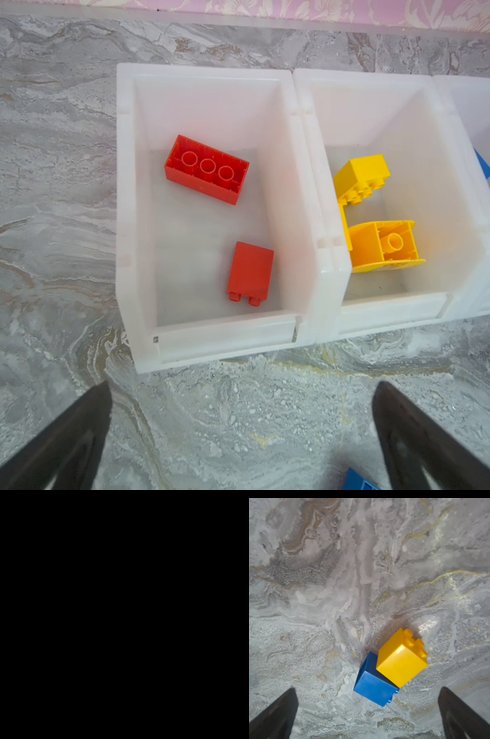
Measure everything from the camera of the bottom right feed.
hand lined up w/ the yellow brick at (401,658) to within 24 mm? no
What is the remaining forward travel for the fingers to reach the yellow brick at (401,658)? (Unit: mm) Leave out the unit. 40
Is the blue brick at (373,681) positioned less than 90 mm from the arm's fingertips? yes
